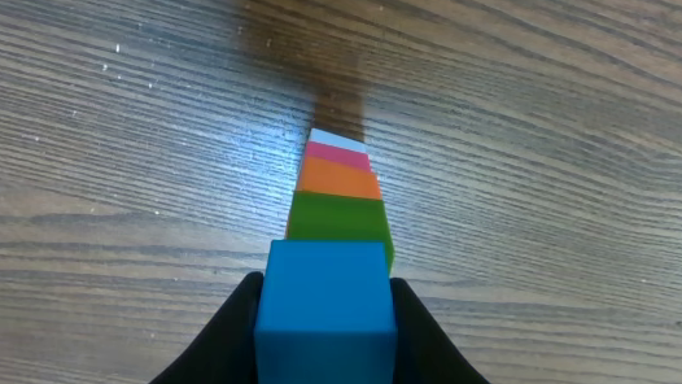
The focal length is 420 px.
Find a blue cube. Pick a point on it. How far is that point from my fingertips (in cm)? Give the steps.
Where the fingertips would meet: pixel (327, 295), depth ≈ 9.8 cm
Blue cube: pixel (327, 331), depth ≈ 7.5 cm
Ahead = object depth - fingertip depth = 7.5 - 9.8 = -2.3 cm
Right of the fingertips ≈ 0.0 cm
Down from the fingertips ≈ 0.0 cm
Total distance = √(ahead² + right² + down²) = √((-2.3)² + 0.0² + 0.0²) = 2.3 cm
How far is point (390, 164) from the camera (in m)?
0.203
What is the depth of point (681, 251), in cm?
22.2
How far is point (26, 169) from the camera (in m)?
0.204
